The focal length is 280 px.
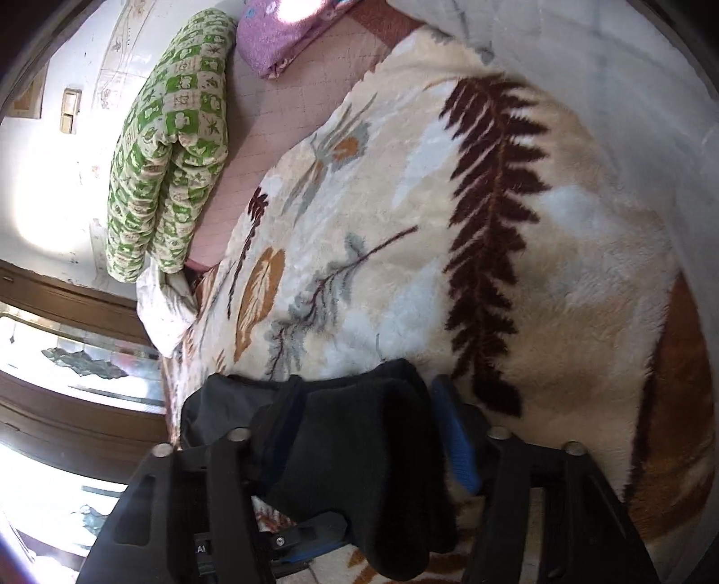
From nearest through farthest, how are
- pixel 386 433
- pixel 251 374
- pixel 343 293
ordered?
1. pixel 386 433
2. pixel 343 293
3. pixel 251 374

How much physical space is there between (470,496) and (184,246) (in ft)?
2.027

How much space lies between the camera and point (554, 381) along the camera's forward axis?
8.1 centimetres

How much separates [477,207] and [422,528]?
5.85 inches

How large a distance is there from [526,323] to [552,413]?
3.6cm

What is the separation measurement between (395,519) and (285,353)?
166mm

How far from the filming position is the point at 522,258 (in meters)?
0.100

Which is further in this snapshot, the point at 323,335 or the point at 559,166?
the point at 323,335

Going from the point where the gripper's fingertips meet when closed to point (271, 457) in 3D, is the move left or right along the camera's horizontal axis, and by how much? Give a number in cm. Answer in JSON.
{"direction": "left", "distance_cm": 3.0}

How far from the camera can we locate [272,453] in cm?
7.3

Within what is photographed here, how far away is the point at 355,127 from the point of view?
23.6cm

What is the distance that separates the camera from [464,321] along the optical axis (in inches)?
4.54

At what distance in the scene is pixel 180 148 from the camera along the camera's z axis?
0.884ft

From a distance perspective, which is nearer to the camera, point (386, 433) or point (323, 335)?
point (386, 433)

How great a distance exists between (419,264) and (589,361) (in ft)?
0.307

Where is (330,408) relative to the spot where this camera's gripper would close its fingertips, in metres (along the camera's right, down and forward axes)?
(-0.020, 0.014, 0.006)

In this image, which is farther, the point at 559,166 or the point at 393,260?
the point at 393,260

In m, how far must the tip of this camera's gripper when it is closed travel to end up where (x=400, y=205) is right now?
0.106

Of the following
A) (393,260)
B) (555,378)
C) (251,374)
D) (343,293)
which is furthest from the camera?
(251,374)

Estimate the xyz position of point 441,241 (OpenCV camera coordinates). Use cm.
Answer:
(3.7, -3.4, 13.2)

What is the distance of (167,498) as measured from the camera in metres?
0.044

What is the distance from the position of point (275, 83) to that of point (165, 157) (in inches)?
6.77

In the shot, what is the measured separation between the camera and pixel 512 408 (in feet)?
0.297

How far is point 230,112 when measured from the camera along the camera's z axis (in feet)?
0.942

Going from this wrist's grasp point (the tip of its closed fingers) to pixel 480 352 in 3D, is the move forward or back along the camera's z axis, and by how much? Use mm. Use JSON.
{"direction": "back", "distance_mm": 22}

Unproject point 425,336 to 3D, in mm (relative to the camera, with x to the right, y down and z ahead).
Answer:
(28, 13, 128)

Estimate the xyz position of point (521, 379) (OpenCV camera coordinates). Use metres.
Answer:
(0.059, 0.027, 0.091)
